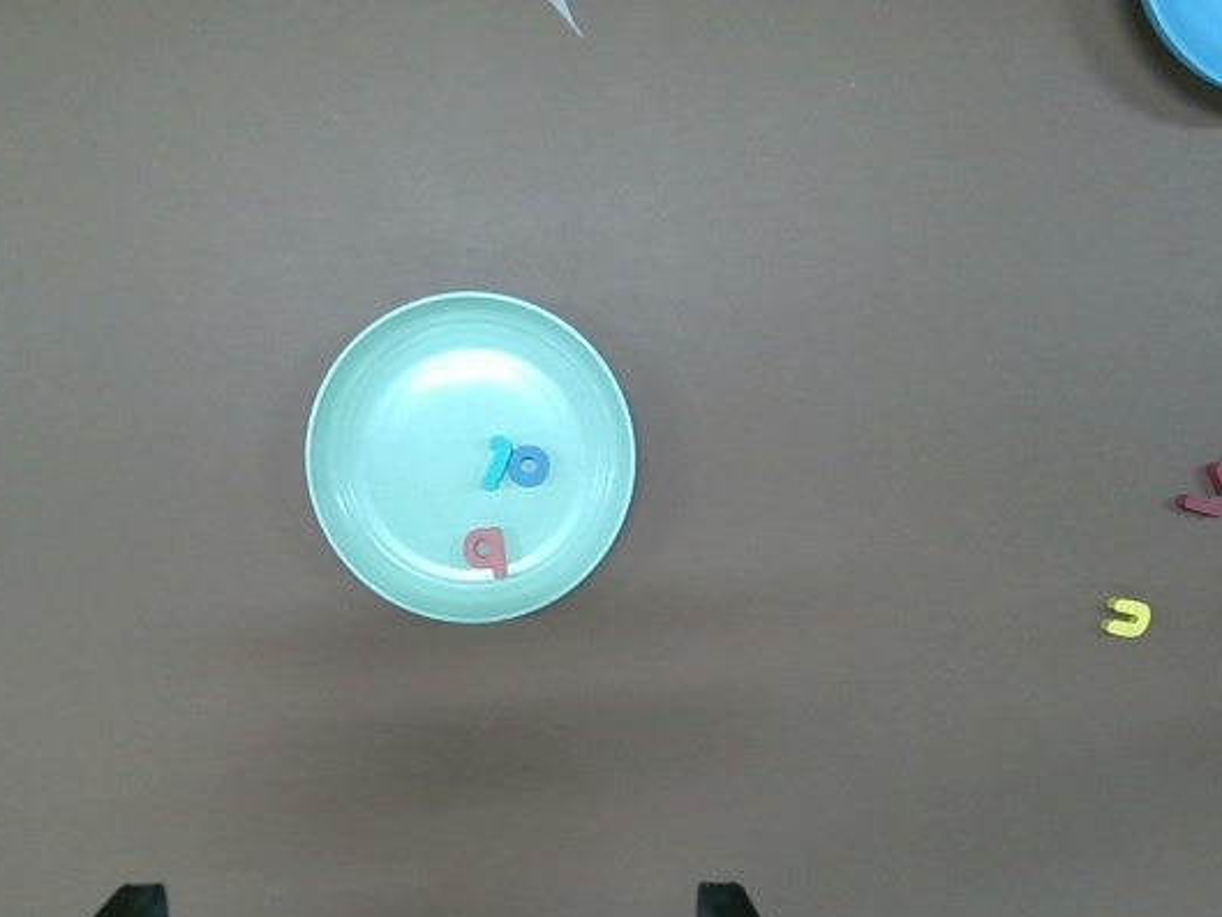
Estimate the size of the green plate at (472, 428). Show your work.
Physical size ≈ 19.8 cm
Edges: (354, 341), (587, 574)
Apparent size = √((587 - 354)² + (574 - 341)²) = 330 px
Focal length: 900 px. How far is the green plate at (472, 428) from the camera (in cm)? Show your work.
Depth = focal length × physical size / apparent size = 900 × 19.8 / 330 = 54.0 cm
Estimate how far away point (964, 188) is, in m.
0.524
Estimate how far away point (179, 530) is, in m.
0.574
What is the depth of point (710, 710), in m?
0.586
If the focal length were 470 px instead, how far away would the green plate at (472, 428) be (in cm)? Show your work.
Depth = focal length × physical size / apparent size = 470 × 19.8 / 330 = 28.2 cm
